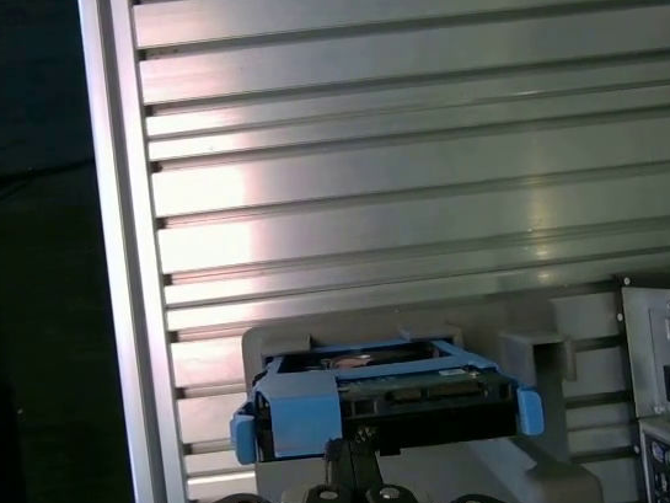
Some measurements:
farther-by the spot at (15, 406) vs the spot at (300, 265): 0.760 meters
lens-to-spot at (95, 389) distance: 1.104 meters
the spot at (591, 400) distance to camera: 0.343 meters
